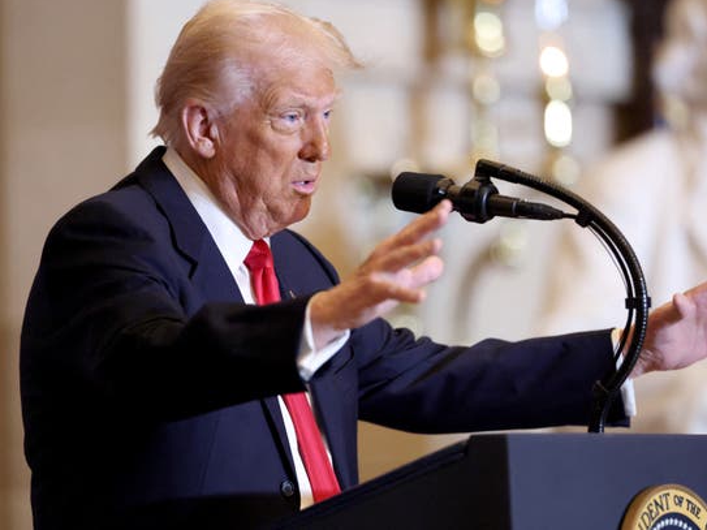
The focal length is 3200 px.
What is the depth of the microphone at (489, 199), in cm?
441.8
